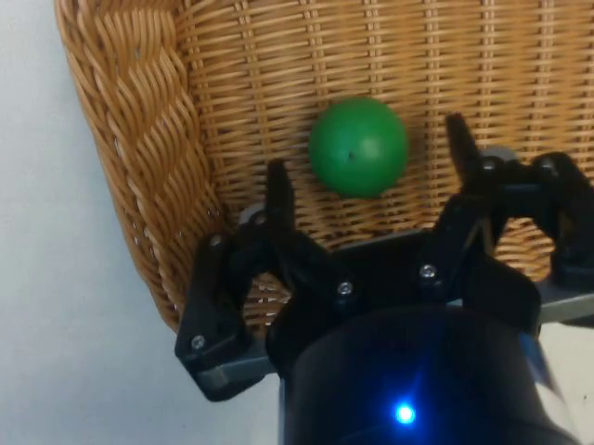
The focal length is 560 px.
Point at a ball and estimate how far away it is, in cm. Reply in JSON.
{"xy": [358, 146], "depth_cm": 24.9}
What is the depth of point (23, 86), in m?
0.282
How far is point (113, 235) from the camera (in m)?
0.320
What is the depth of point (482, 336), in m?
0.118
